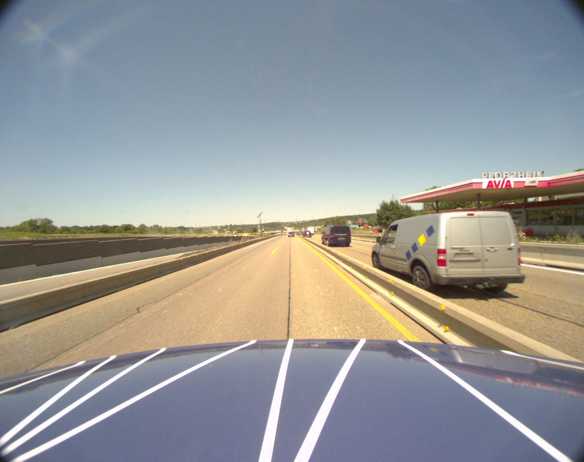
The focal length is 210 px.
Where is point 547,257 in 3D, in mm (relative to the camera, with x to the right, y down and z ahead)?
(4019, 418, 3360)

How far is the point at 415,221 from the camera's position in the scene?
191ft

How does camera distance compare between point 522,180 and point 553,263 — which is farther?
point 522,180

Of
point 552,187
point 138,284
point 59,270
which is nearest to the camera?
point 138,284

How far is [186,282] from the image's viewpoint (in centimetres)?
744

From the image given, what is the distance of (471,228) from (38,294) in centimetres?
2866

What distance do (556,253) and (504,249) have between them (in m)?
0.86

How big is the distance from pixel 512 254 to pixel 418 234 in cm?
179

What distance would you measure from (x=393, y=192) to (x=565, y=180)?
4795 cm

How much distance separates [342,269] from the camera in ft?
26.8

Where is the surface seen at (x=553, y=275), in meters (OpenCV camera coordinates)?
(4.10, 0.69, 3.35)

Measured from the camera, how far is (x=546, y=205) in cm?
2486

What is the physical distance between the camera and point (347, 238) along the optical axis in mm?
16892

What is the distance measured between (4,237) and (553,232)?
115 m

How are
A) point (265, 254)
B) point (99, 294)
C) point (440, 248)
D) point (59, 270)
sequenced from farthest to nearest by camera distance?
1. point (59, 270)
2. point (265, 254)
3. point (99, 294)
4. point (440, 248)

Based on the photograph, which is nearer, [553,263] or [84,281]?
[553,263]

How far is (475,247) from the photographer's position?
3459 millimetres

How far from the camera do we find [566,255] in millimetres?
3345

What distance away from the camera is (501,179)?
59.2 feet

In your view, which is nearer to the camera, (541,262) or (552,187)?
(541,262)

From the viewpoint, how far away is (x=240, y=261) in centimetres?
1228

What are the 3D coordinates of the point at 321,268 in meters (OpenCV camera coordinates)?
(1.25, 1.57, 8.97)

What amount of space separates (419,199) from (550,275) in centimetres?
2569
